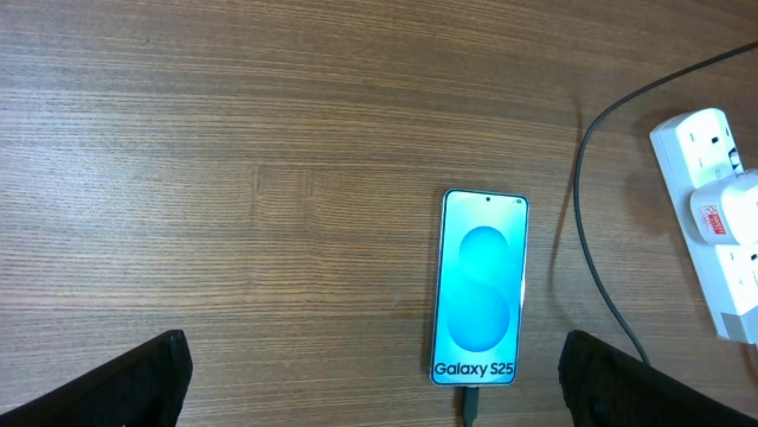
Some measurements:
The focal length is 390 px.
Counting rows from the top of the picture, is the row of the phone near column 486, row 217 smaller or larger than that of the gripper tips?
The row number is smaller for the phone near column 486, row 217.
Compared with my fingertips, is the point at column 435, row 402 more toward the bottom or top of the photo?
The point at column 435, row 402 is closer to the bottom edge than the fingertips.
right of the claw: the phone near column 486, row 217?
Yes.
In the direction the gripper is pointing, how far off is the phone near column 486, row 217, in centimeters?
Looking down the gripper's axis, the fingertips are behind the phone near column 486, row 217 by 19 cm.
